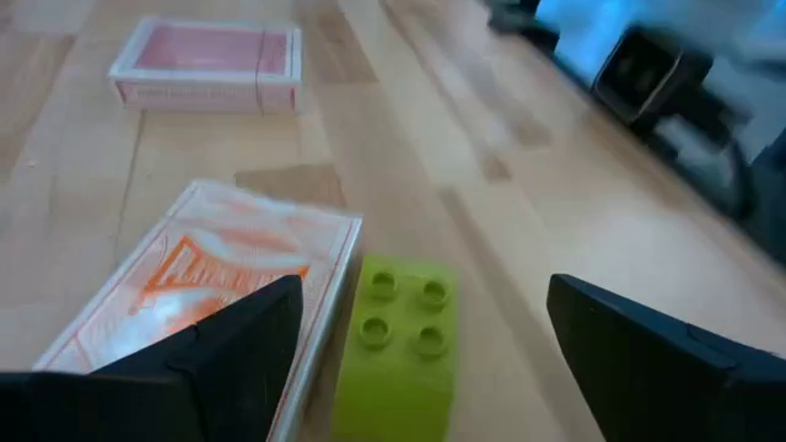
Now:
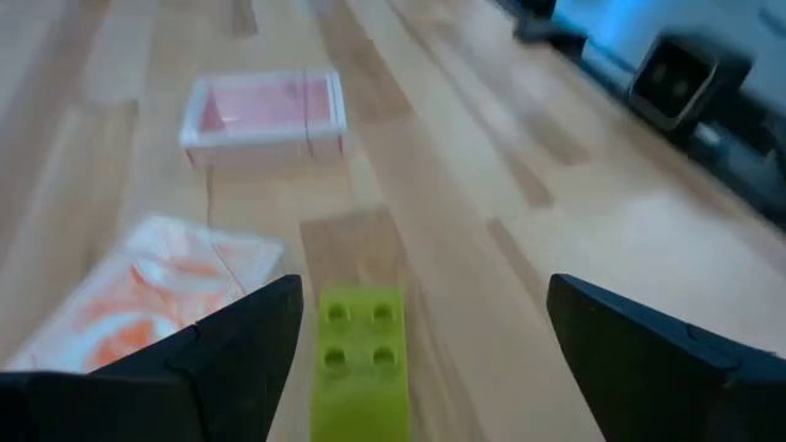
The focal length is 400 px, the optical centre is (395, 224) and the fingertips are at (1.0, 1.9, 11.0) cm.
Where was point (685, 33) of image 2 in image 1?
[653, 27]
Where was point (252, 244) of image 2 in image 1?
[176, 188]
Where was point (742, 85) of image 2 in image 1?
[703, 80]
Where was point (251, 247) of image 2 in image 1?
[174, 190]
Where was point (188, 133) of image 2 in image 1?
[122, 65]
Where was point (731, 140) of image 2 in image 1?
[688, 134]
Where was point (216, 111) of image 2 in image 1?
[160, 48]
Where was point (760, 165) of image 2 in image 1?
[715, 159]
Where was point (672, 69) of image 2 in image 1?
[638, 60]
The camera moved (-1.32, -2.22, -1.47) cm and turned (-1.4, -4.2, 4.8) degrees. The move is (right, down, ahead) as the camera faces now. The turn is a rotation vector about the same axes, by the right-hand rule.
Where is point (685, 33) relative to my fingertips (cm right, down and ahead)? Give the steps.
Same point in image 1: (653, 27)
Lens distortion: small
Corrected for the turn = (653, 27) rotated by (1.4, 4.2, -4.8) degrees = (681, -19)
Parallax in y = -19 - 33 = -52 px
Pixels from centre = -19 - 224 = -243 px
Depth = (focal length * move down - pixels from centre * move ahead) / parallax = (400 * (-2.22) - (-243) * (-1.47)) / (-52) = (-888 - 357.21) / (-52) = -1245.21 / (-52) = 23.9 cm
Right of the camera ≈ 17.7 cm
Down from the camera ≈ -11.6 cm
Offset = (right, down, depth) - fingertips = (17.7, -11.6, 23.9) - (1.0, 1.9, 11.0) = (16.7, -13.5, 12.9) cm
Would the fingertips close on that exact spot? no
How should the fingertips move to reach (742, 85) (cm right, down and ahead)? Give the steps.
Same point in image 1: (703, 80)
Lens distortion: small
Corrected for the turn = (703, 80) rotated by (1.4, 4.2, -4.8) degrees = (741, 31)
Parallax in y = 31 - 85 = -54 px
Pixels from centre = 31 - 224 = -193 px
Depth = (focal length * move down - pixels from centre * move ahead) / parallax = (400 * (-2.22) - (-193) * (-1.47)) / (-54) = (-888 - 283.71) / (-54) = -1171.71 / (-54) = 21.7 cm
Right of the camera ≈ 19.1 cm
Down from the camera ≈ -7.7 cm
Offset = (right, down, depth) - fingertips = (19.1, -7.7, 21.7) - (1.0, 1.9, 11.0) = (18.1, -9.6, 10.7) cm
Would the fingertips close on that exact spot? no
